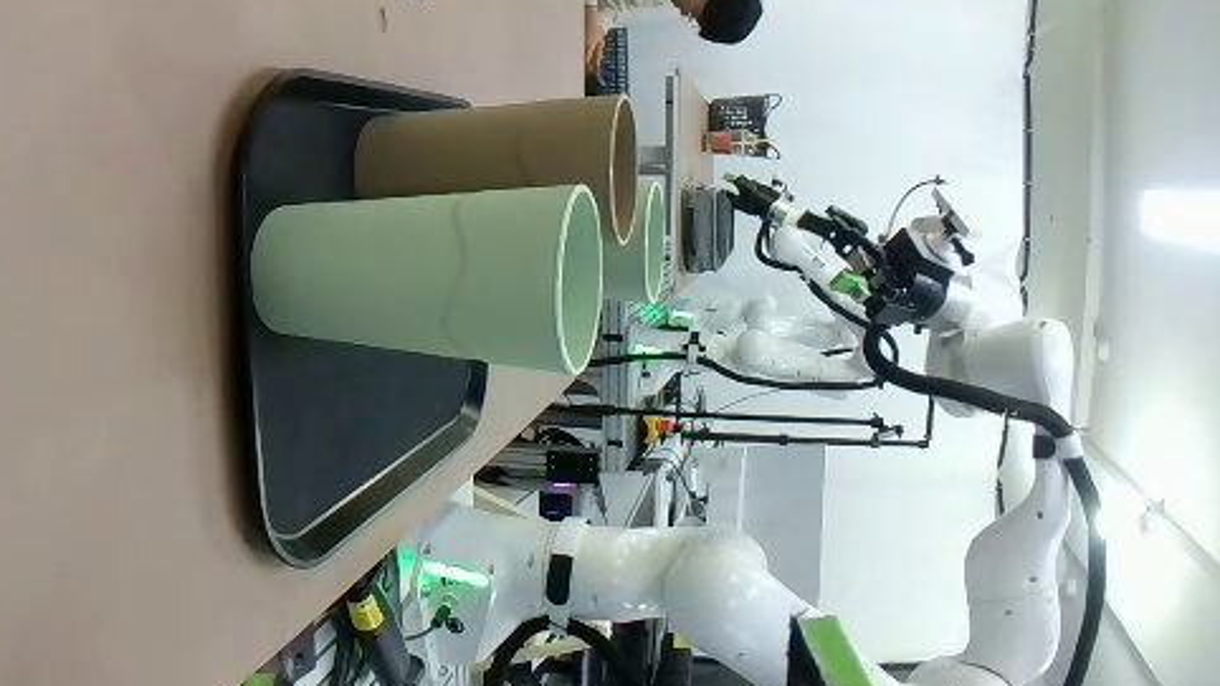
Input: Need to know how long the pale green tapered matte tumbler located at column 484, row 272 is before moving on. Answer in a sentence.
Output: The estimate for the length of the pale green tapered matte tumbler located at column 484, row 272 is 16.4 cm.
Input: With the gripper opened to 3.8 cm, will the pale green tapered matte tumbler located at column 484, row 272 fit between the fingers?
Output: nope
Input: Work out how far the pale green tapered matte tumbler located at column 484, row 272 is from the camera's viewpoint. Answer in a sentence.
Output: From the lens, the pale green tapered matte tumbler located at column 484, row 272 is about 37.0 cm away.
